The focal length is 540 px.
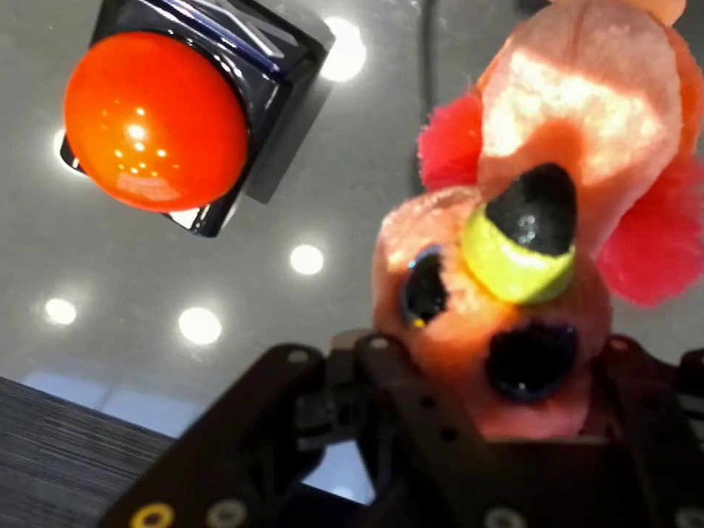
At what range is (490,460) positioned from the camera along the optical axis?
7.9 cm

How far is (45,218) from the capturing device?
1.395 feet

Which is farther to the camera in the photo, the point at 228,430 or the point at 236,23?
the point at 236,23

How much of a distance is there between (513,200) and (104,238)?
38.7cm

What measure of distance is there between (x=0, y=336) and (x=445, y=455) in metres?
0.540

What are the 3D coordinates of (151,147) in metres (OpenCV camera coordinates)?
(-0.093, -0.054, 0.254)

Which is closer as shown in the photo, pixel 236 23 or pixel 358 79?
pixel 236 23

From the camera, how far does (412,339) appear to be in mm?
128

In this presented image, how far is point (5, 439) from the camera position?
1723mm

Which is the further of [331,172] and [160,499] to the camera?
[331,172]

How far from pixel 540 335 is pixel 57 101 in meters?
0.370

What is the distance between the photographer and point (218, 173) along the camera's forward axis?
0.894ft

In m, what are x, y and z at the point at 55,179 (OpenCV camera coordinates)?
(-0.218, -0.062, 0.405)

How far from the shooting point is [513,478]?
0.075m

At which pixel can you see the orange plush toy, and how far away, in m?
(581, 94), 0.127 m

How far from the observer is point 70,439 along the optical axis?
1676 mm

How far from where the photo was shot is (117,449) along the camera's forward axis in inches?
65.75

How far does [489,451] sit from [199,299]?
1.286 ft
